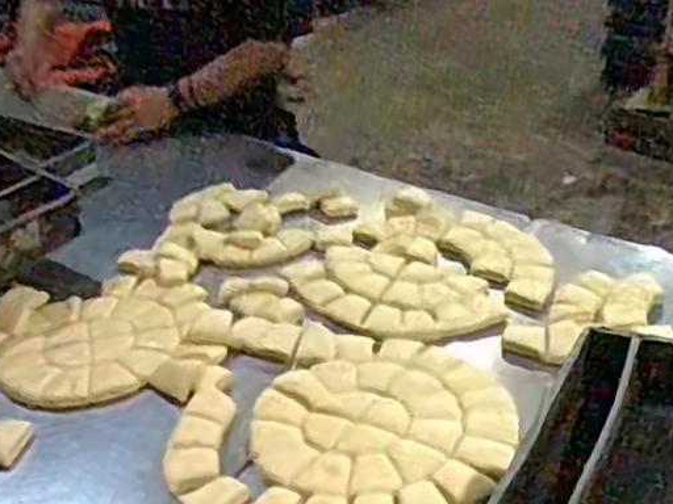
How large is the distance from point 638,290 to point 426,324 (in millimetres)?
264

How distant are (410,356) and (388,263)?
0.189 metres

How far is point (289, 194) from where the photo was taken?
1343 millimetres

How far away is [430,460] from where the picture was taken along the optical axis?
0.837 metres

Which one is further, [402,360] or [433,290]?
[433,290]

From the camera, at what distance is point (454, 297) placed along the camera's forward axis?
108.7cm

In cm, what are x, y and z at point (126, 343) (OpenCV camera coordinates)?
(-24.1, 10.5, 101.9)

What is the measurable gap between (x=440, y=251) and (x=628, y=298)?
0.840ft

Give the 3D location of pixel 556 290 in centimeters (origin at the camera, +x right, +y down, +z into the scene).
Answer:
(27.4, 4.8, 108.8)

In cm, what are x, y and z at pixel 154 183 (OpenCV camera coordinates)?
(-31.6, -12.0, 153.8)

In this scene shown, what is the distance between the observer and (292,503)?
801 mm

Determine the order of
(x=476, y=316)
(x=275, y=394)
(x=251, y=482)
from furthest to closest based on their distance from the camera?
(x=476, y=316) → (x=275, y=394) → (x=251, y=482)

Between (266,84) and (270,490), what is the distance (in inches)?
41.15

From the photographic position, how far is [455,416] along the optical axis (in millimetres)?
889

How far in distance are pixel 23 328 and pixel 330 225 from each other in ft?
1.434

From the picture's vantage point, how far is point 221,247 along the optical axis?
120.1 cm

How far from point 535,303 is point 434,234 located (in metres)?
0.206

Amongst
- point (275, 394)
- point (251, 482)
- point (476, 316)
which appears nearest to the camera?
point (251, 482)

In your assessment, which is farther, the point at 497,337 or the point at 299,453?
the point at 497,337

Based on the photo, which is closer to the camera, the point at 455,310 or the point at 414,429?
the point at 414,429

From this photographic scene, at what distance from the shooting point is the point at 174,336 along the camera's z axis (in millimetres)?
1030

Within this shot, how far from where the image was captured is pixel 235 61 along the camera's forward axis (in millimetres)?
1651

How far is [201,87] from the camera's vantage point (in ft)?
5.306
